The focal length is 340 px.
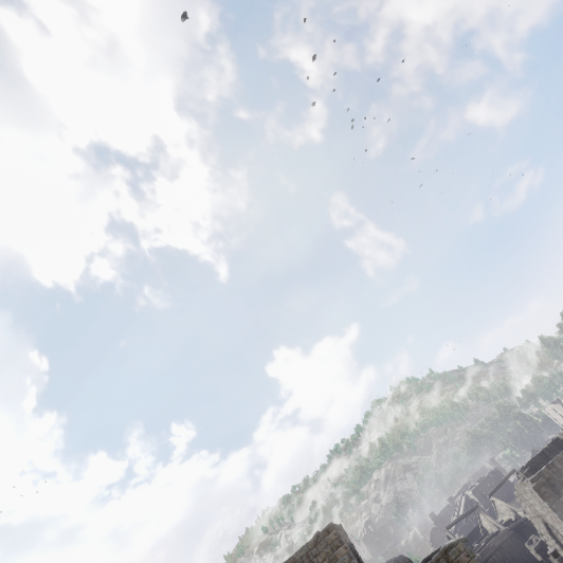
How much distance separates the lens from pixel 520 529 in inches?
1537

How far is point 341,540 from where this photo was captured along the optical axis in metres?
20.2

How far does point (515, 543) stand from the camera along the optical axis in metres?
35.2

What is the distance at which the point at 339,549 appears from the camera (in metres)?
20.0

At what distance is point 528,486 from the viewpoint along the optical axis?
25.8 m

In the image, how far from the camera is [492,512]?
51726mm

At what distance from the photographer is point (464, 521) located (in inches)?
2126

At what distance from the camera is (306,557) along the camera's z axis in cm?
2024

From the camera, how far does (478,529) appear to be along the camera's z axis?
42.5m

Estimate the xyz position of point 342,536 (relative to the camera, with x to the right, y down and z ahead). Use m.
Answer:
(4.09, 16.24, 21.79)
